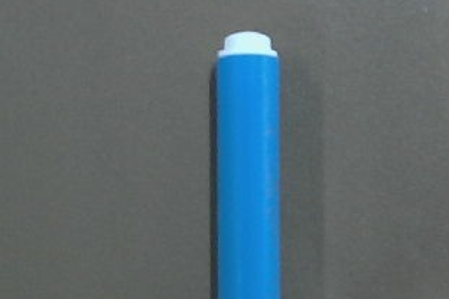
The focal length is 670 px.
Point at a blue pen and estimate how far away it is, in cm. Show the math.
Location: (249, 62)
Endpoints: (218, 244), (279, 243)
Size in pixels = √((279 - 218)² + (244 - 243)²) = 61 px
Physical size ≈ 1.5 cm
Depth = focal length · physical size / size in pixels = 670 · 1.5 / 61 = 16.5 cm
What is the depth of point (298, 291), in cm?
17.2
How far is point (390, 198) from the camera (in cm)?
17.4
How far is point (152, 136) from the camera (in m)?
0.175
